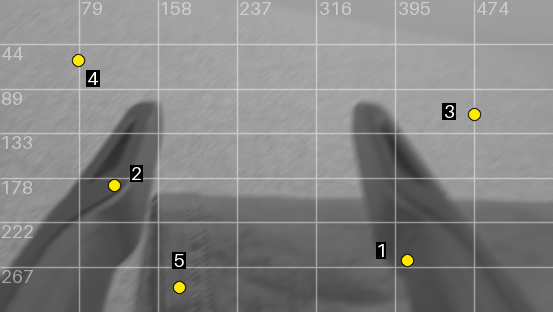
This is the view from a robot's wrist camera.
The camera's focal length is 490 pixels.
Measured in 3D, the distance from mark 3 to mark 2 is 0.313m.
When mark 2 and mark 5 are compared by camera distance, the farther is mark 5.
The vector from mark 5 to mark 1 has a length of 0.116m.
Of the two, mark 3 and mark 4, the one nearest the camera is mark 4.
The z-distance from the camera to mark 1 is 0.081m.
